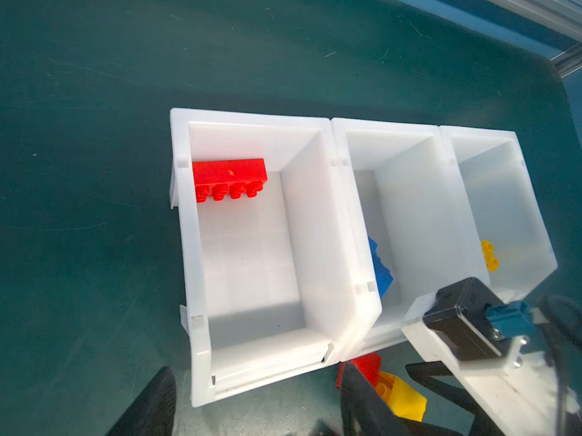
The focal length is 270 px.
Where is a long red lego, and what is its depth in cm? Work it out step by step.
Position in the image: (228, 180)
Opposite edges: (228, 160), (232, 199)
Size in pixels = sqrt((232 - 228)^2 + (199 - 160)^2) = 39 px
Actual size ≈ 3.4 cm
Distance from the camera = focal length * actual size / size in pixels = 270 * 3.4 / 39 = 23.5 cm
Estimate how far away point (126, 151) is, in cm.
23.0
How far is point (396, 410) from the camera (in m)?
0.228
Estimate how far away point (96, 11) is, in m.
0.248
